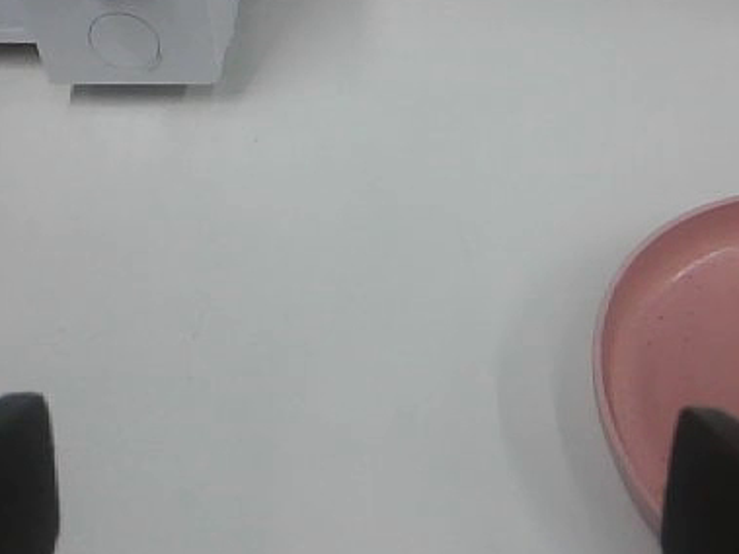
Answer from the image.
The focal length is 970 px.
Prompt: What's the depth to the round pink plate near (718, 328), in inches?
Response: 16.2 in

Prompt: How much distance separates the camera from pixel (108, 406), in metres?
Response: 0.407 m

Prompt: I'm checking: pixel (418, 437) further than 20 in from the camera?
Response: no

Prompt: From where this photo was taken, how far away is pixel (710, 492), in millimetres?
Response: 109 mm

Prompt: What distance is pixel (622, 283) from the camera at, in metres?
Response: 0.406 m

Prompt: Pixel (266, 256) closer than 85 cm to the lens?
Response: yes

